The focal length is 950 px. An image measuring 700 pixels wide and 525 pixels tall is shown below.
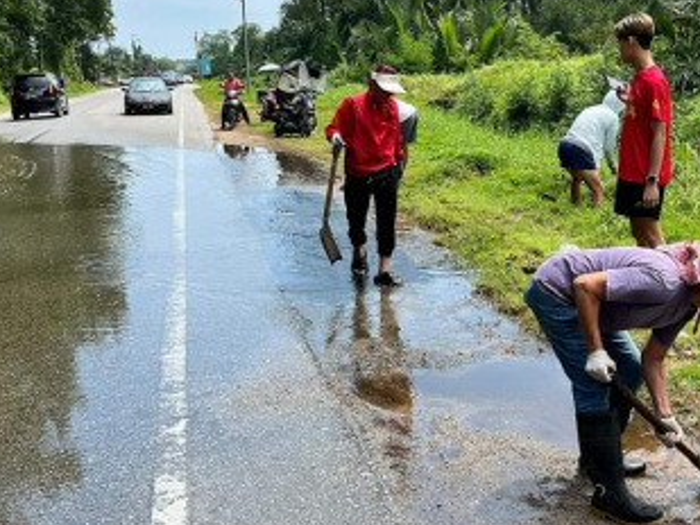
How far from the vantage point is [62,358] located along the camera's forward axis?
19.1 ft

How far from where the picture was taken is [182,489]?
13.1 feet

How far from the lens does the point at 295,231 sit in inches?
399

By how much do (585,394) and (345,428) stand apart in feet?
4.35

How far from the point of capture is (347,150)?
24.6 ft

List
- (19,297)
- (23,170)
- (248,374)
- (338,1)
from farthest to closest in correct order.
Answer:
(338,1) > (23,170) > (19,297) > (248,374)

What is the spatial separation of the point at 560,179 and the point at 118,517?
848 centimetres

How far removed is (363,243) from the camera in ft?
26.1

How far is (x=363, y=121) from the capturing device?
7.38 meters

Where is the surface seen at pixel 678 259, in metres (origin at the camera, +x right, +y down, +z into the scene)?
(1.28, -0.01, 3.60)

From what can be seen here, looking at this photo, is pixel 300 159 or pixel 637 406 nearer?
pixel 637 406

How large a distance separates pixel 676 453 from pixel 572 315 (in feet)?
3.59

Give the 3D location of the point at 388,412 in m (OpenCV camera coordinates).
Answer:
(0.20, 0.77, 4.89)

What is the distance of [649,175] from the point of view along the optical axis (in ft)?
19.2

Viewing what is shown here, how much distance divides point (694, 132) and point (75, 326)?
897 cm

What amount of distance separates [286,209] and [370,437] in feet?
24.1

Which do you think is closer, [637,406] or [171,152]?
[637,406]

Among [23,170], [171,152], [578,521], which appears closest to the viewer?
[578,521]

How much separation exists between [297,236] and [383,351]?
408 cm

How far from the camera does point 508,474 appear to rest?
4.15m

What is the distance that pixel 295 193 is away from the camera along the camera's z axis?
13.1 m

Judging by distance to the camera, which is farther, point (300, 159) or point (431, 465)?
point (300, 159)

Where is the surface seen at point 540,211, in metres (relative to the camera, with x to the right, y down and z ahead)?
(2.02, -0.54, 9.91)
